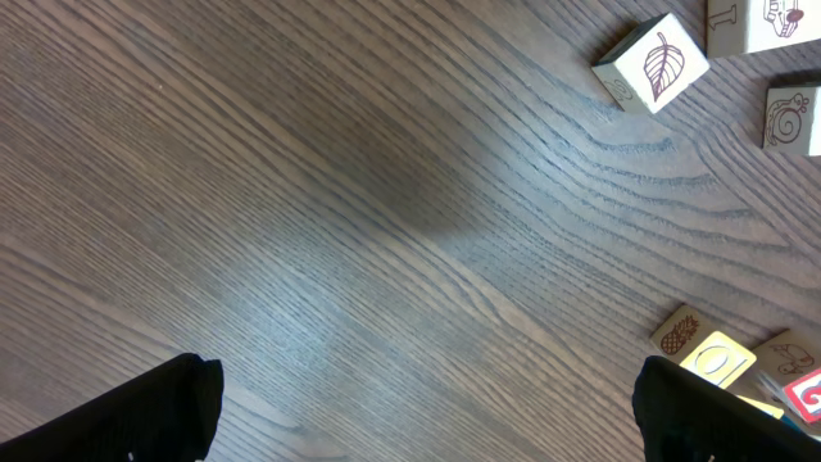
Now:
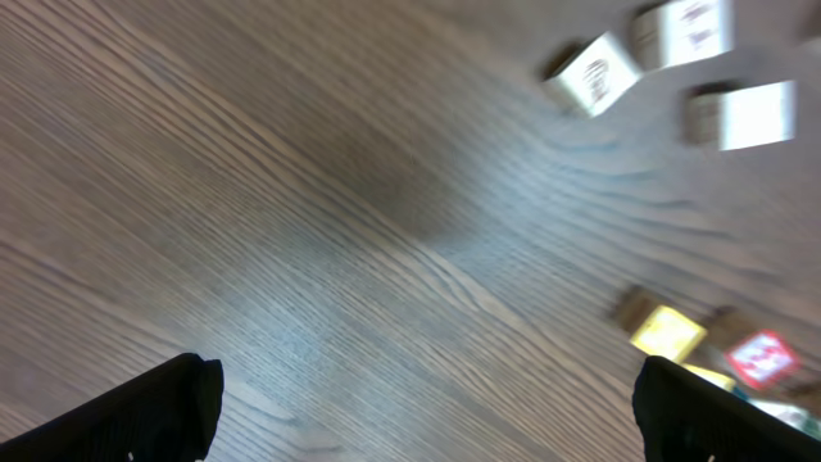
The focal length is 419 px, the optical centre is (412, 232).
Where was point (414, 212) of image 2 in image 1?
[434, 214]
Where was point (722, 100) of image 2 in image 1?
[809, 95]
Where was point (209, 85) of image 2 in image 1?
[202, 65]
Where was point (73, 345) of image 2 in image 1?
[65, 344]
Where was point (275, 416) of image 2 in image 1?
[278, 423]
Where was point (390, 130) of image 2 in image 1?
[409, 120]
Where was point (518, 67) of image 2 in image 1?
[563, 49]
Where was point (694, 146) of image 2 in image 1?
[767, 148]
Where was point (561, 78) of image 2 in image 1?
[615, 64]
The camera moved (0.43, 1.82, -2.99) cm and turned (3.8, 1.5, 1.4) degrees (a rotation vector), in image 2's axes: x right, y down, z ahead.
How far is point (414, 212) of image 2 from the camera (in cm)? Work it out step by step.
In image 1: (434, 214)
Lens distortion: small
With the camera's turn undone = (434, 214) rotated by (-3.8, -1.5, -1.4) degrees = (423, 241)
Parallax in y = 241 - 212 = 29 px
Pixels from centre = 241 - 232 = 9 px
Depth = (focal length * move down - pixels from centre * move ahead) / parallax = (419 * 1.82 - 9 * (-2.99)) / 29 = (762.58 - (-26.91)) / 29 = 789.49 / 29 = 27.2 cm
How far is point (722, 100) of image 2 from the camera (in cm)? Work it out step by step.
In image 1: (809, 95)
Lens distortion: small
With the camera's turn undone = (809, 95) rotated by (-3.8, -1.5, -1.4) degrees = (778, 119)
Parallax in x = 778 - 722 = 56 px
Pixels from centre = 778 - 412 = 366 px
Depth = (focal length * move right - pixels from centre * move ahead) / parallax = (419 * 0.43 - 366 * (-2.99)) / 56 = (180.17 - (-1094.34)) / 56 = 1274.51 / 56 = 22.8 cm
